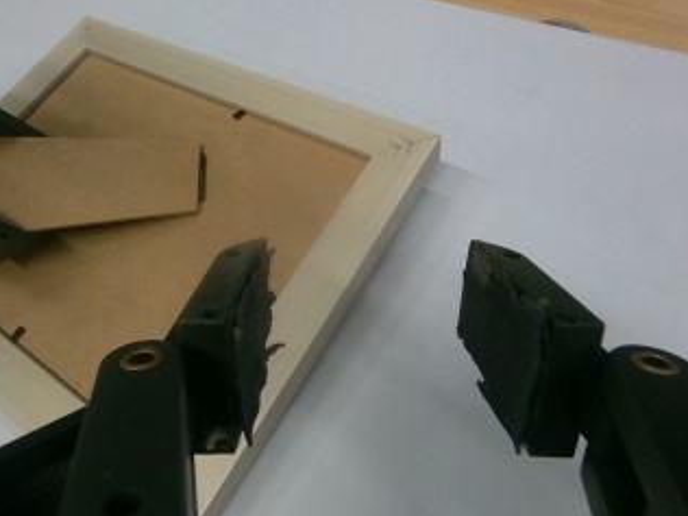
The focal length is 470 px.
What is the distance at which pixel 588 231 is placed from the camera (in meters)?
0.23

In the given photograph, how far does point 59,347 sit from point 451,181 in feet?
0.66

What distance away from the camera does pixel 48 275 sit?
0.22 metres

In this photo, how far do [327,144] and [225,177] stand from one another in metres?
0.06

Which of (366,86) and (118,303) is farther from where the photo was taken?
(366,86)

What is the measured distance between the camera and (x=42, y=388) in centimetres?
19.0

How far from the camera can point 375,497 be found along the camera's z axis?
17.6 centimetres

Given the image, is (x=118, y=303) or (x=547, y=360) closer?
(x=547, y=360)

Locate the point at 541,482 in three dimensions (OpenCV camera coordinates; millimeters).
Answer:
(71, 81, 175)

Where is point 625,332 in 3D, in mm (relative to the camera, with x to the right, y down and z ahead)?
(115, 30, 200)

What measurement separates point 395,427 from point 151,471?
0.15 meters

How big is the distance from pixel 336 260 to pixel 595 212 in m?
0.13

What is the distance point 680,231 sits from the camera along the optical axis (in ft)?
0.72

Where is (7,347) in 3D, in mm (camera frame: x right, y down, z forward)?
(-150, 40, 202)

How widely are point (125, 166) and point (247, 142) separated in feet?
0.21

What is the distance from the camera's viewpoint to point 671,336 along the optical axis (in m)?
0.20

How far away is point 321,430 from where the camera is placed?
190 mm

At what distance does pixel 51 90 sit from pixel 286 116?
0.16 m

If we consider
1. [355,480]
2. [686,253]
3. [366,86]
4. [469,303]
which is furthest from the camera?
[366,86]

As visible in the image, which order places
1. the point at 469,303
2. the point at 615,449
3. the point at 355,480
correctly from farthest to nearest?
the point at 355,480, the point at 469,303, the point at 615,449

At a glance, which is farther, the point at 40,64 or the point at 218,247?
the point at 40,64

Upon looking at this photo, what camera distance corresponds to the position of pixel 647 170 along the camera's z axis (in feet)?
0.78

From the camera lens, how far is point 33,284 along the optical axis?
0.22 metres
